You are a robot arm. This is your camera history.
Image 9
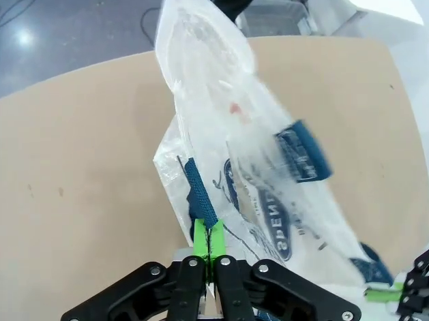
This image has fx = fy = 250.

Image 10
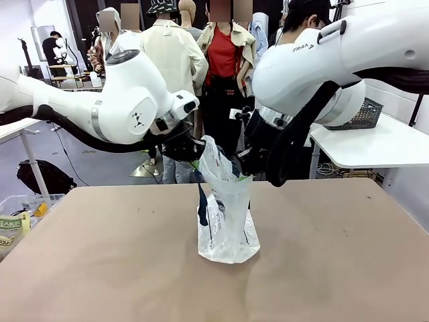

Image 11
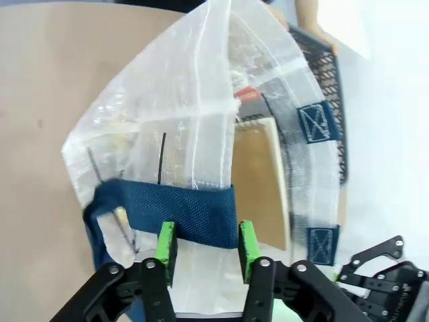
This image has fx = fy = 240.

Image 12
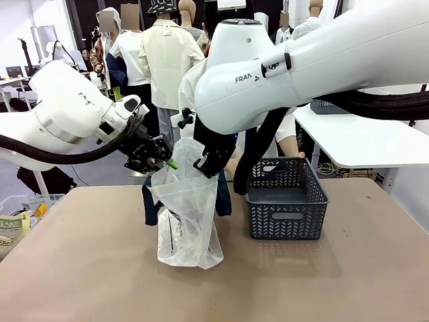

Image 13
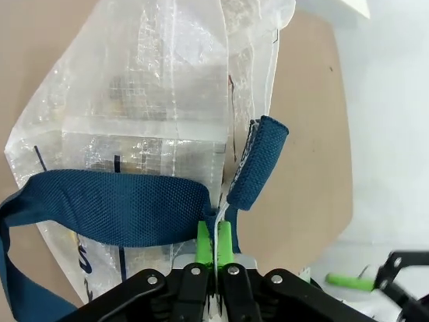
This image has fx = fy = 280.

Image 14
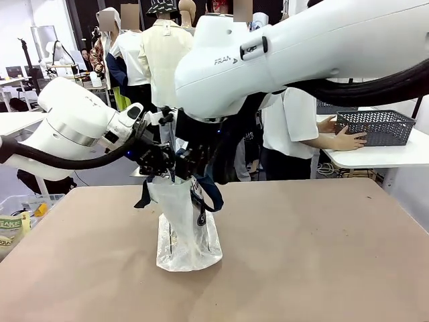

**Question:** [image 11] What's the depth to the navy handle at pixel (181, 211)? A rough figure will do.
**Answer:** 14 cm

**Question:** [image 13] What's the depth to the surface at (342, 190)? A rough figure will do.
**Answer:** 71 cm

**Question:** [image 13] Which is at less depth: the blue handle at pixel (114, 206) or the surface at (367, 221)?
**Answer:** the blue handle at pixel (114, 206)

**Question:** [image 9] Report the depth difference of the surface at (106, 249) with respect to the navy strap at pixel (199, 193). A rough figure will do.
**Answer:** 18 cm

